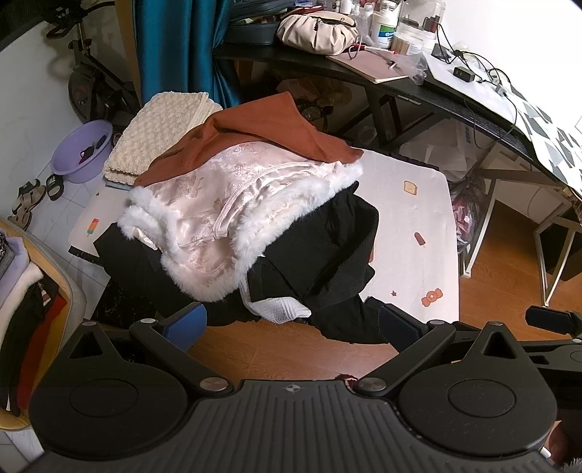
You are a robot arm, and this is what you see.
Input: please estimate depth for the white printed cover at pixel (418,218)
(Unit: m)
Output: ~0.640 metres
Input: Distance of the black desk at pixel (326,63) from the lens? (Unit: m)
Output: ~0.602 metres
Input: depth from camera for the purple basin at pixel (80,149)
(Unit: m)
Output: ~1.267 metres
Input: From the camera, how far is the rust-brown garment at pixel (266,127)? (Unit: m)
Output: ~0.476 metres
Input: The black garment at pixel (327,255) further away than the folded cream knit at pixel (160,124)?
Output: no
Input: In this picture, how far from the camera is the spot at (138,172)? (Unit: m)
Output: ~0.542 metres
